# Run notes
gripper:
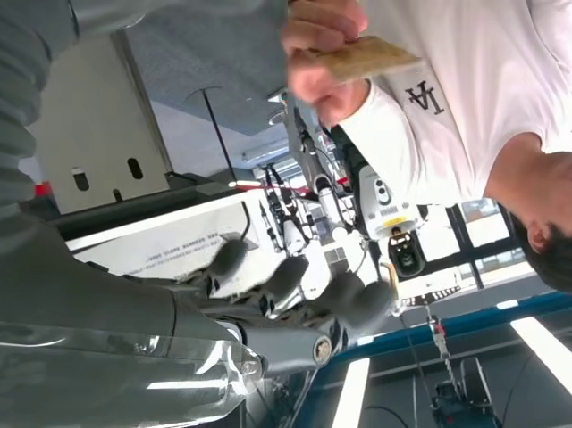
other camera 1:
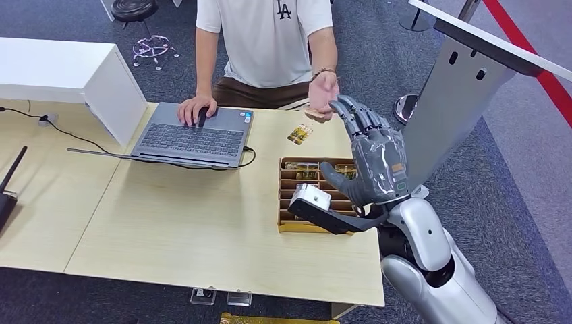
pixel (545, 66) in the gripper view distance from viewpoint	21.9 inches
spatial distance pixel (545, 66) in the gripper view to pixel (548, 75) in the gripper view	0.5 inches
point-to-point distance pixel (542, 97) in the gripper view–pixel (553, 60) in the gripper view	2.2 inches
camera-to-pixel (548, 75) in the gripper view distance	22.1 inches
